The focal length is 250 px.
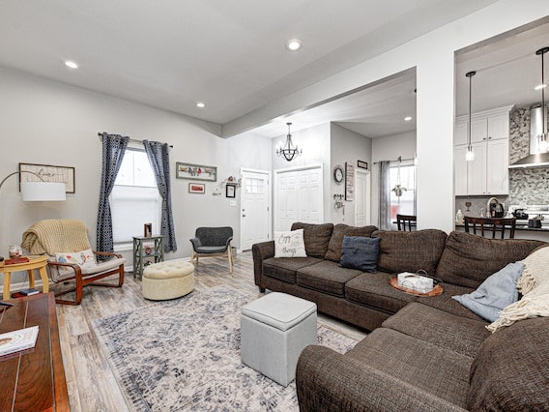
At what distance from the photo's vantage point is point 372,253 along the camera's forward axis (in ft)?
8.73

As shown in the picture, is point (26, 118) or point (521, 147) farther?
point (521, 147)

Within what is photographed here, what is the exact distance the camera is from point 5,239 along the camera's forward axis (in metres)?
3.29

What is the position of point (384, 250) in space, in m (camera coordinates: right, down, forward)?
(1.15, 0.47, 2.66)

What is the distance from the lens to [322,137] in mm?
5575

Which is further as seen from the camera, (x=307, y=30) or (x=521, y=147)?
(x=521, y=147)

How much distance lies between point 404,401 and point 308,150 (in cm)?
540

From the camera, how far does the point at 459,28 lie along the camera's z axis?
2347 millimetres

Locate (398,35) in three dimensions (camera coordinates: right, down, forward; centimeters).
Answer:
(126, -174, 258)

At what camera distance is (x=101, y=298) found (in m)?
3.09

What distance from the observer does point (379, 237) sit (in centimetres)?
274

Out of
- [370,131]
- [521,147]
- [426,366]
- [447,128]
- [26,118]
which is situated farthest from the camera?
[370,131]

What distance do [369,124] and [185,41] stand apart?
421 centimetres

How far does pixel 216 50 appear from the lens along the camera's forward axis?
2.90m

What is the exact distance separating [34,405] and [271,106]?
14.1 ft

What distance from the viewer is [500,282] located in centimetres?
166

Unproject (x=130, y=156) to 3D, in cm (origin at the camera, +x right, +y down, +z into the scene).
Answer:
(-251, -87, 441)

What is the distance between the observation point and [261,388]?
1.61 meters

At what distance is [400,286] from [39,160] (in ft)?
15.6

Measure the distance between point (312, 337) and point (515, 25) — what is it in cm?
296

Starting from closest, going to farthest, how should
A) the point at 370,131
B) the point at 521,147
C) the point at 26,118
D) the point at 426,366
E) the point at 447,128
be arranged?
the point at 426,366
the point at 447,128
the point at 26,118
the point at 521,147
the point at 370,131

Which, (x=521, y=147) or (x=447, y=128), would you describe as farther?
(x=521, y=147)

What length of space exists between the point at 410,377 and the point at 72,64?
452cm
